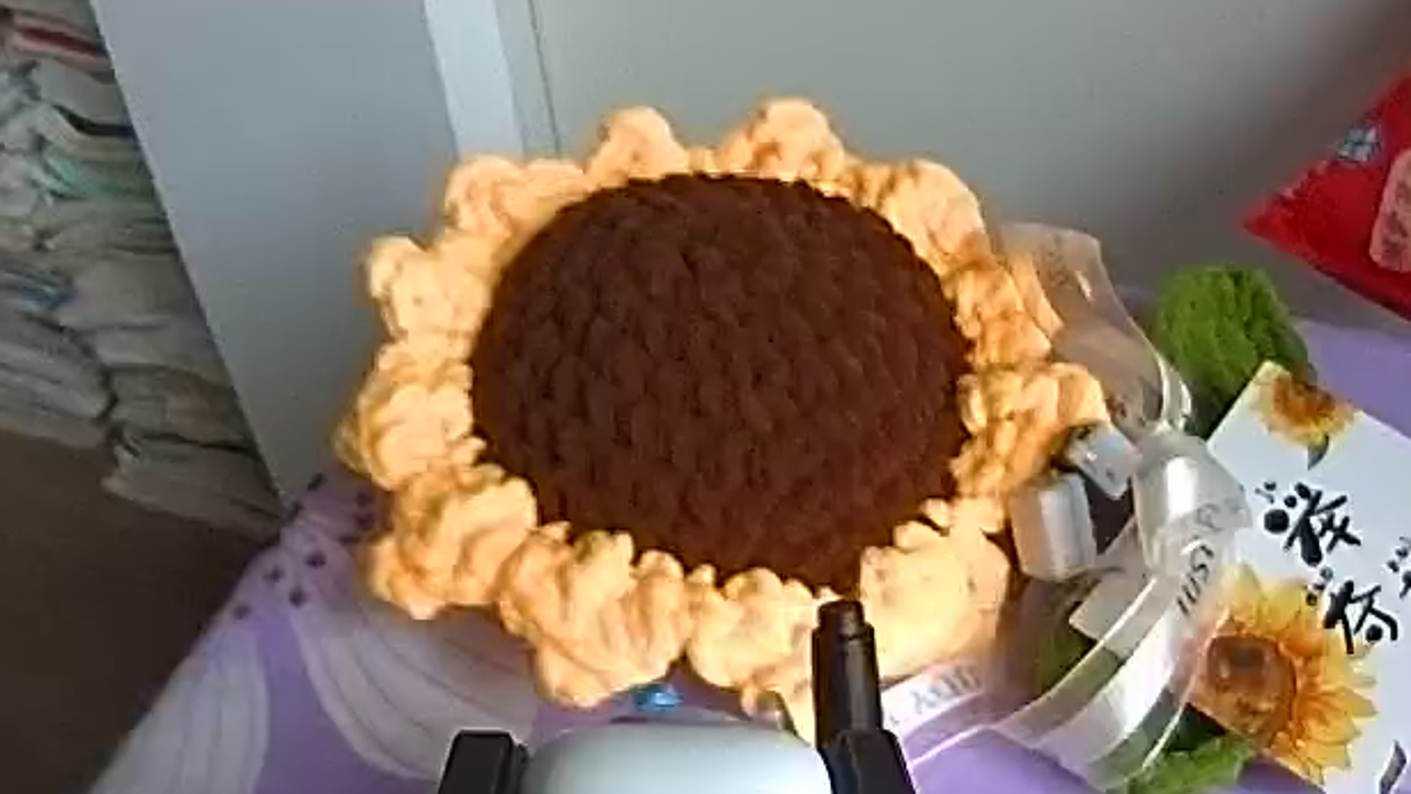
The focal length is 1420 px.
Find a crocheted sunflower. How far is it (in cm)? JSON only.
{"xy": [677, 398], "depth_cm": 34.1}
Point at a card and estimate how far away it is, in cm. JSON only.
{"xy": [1377, 554], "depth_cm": 33.0}
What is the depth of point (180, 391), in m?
1.109
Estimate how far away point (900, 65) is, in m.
0.662
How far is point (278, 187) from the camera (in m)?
0.792
